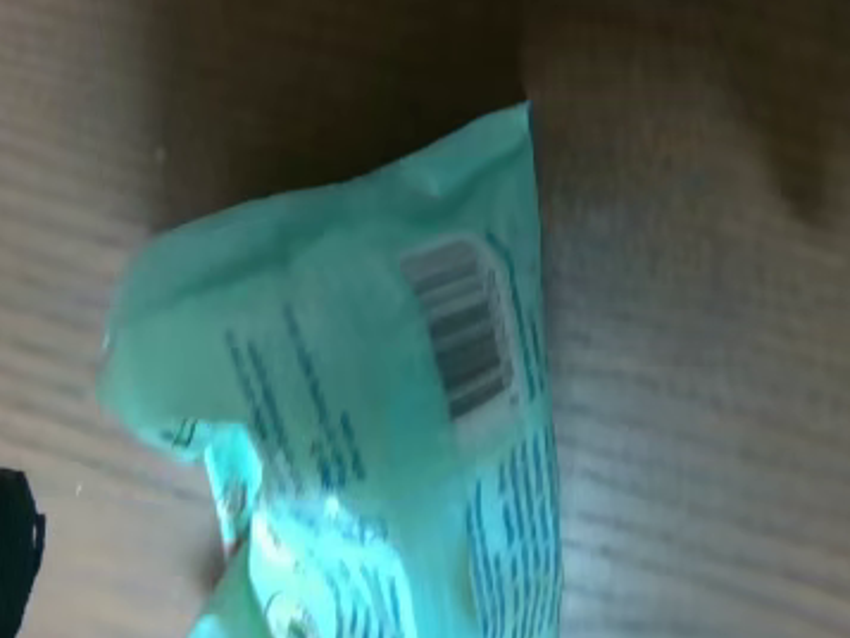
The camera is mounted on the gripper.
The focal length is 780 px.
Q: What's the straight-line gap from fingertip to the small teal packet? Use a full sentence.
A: The small teal packet is located 0.9 in from the end effector's fingertips.
